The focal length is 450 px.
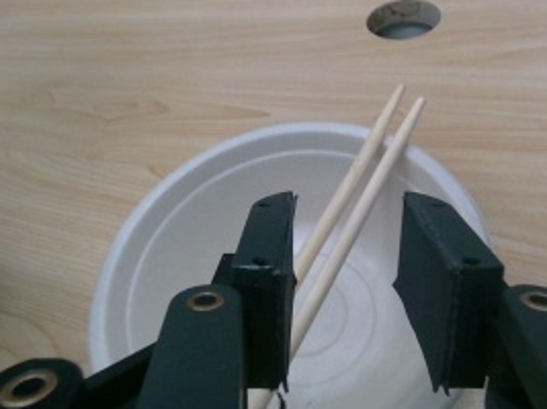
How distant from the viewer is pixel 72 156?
0.970 feet

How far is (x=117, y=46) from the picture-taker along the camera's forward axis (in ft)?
1.228

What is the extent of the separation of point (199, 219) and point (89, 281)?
79 millimetres

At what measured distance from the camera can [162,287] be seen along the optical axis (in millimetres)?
180

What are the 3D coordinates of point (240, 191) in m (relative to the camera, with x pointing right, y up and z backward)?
(-0.013, 0.006, -0.191)

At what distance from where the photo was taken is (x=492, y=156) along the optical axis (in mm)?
211

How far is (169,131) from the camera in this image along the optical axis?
286 mm

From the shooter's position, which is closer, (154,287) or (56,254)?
(154,287)

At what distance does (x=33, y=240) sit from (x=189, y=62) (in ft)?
0.529

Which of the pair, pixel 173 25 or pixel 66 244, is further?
pixel 173 25

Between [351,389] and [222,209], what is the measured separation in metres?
0.088

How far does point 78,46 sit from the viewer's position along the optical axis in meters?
0.391

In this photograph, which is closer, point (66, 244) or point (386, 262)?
point (386, 262)

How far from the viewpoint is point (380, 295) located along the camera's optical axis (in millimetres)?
183

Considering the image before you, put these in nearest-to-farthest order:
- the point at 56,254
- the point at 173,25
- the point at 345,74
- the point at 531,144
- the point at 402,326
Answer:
the point at 402,326 < the point at 531,144 < the point at 56,254 < the point at 345,74 < the point at 173,25

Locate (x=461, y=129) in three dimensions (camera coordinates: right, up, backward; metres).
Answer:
(0.099, 0.039, -0.226)

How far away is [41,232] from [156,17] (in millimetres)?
221

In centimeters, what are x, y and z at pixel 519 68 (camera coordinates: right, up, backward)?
(14.1, 7.8, -24.2)

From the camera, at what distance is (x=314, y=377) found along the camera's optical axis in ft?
0.561

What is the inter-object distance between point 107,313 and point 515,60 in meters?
0.249

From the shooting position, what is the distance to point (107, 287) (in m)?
0.166

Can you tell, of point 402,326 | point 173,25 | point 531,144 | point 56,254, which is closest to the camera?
point 402,326

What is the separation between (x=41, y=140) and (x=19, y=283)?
0.117m
